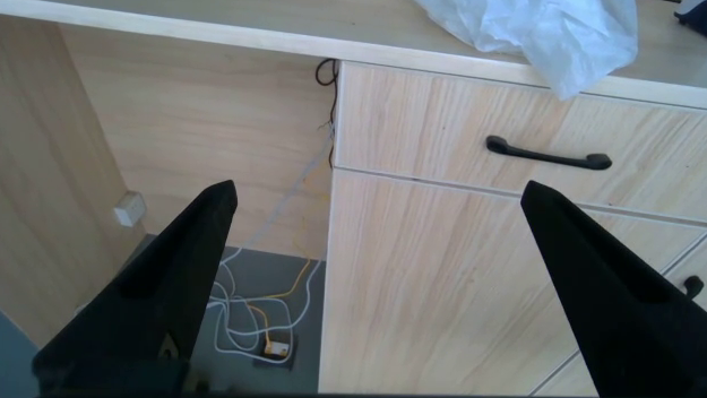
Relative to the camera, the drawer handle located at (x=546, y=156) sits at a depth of 14.7 inches.
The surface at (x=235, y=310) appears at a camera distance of 45.3 inches.
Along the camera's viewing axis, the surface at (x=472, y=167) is 16.0 inches out.
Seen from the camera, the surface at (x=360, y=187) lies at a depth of 17.4 inches.
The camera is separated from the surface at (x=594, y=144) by 14.8 inches.
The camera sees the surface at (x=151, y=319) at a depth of 2.8 inches.
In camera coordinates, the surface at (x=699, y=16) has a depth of 15.4 inches.
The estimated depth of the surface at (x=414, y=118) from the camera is 14.8 inches.
